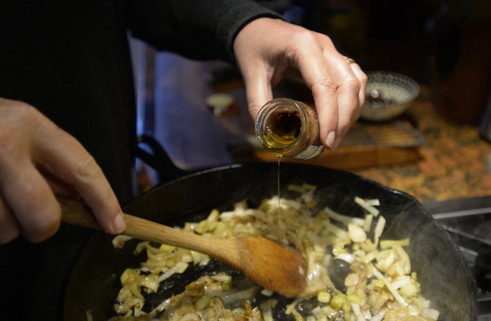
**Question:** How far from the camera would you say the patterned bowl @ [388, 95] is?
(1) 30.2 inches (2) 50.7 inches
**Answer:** (1) 30.2 inches

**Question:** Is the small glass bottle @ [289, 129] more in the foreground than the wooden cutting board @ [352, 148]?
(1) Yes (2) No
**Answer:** (1) Yes

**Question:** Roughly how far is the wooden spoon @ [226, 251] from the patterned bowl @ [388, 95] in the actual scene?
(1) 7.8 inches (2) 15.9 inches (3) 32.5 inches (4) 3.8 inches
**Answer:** (2) 15.9 inches

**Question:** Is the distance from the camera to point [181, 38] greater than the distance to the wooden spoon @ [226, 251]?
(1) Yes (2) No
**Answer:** (1) Yes

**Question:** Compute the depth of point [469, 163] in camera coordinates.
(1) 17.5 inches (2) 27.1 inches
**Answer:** (2) 27.1 inches

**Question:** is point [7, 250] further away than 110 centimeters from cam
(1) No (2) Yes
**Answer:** (1) No

